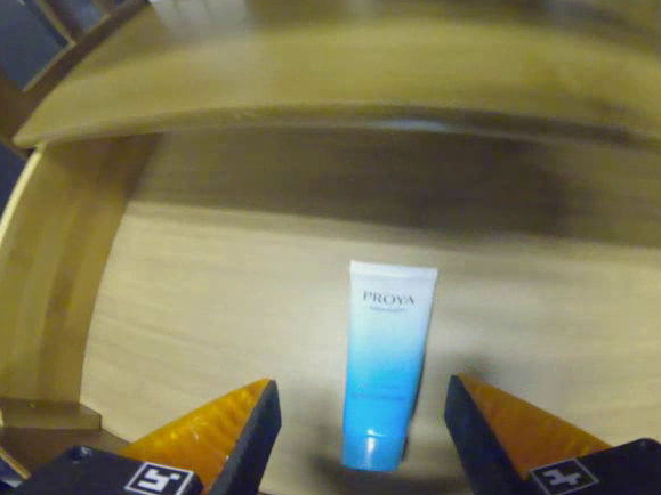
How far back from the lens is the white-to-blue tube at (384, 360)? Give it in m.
Around 0.180 metres.
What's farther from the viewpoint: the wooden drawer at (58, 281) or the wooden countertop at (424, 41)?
The wooden drawer lies farther out.
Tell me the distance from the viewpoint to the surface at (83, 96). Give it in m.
The surface at (83, 96) sits about 0.160 metres away.
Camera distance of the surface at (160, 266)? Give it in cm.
I'd say 25.0 centimetres.
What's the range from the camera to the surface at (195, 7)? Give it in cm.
I'd say 18.9 centimetres.
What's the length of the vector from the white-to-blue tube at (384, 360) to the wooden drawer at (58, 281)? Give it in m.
It comes to 0.231 metres.
